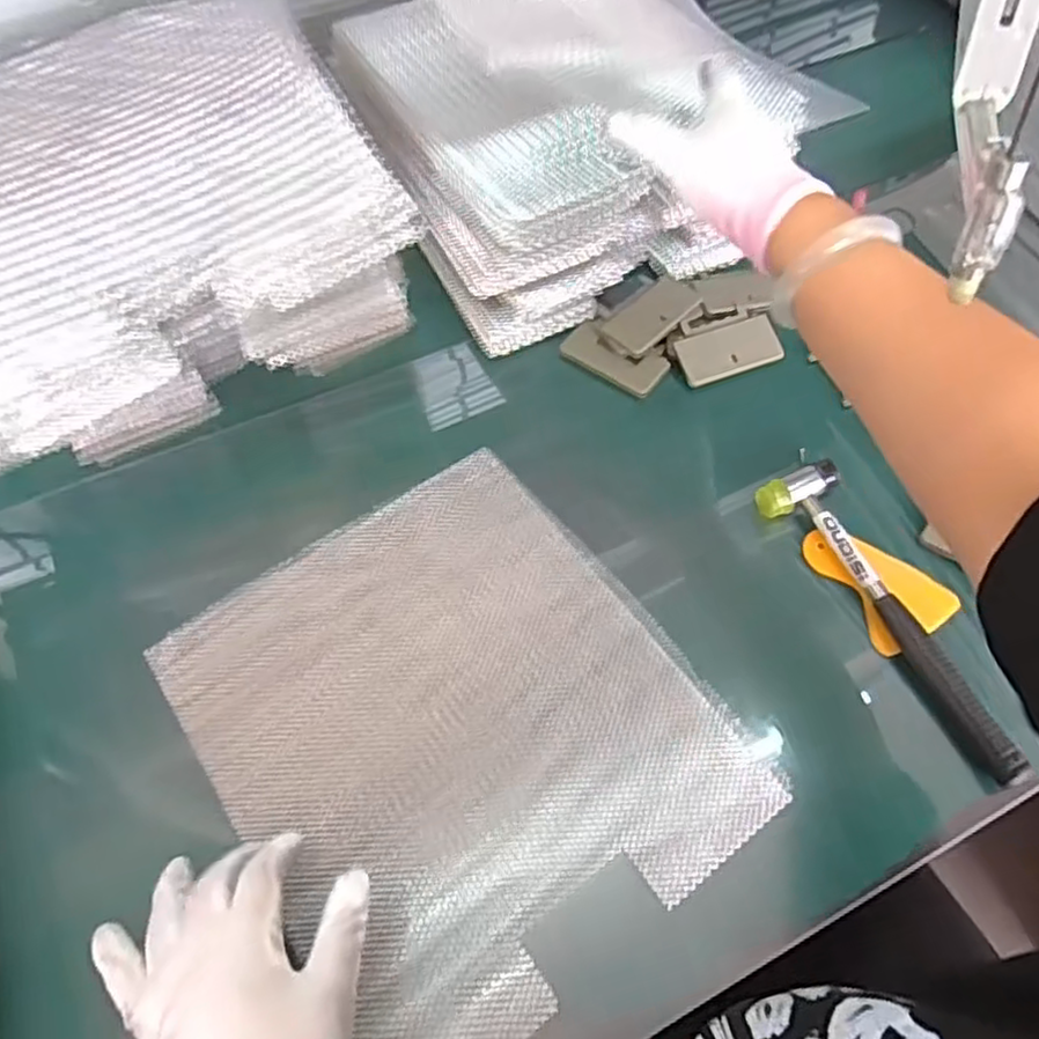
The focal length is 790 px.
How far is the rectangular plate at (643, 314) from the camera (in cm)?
65.9
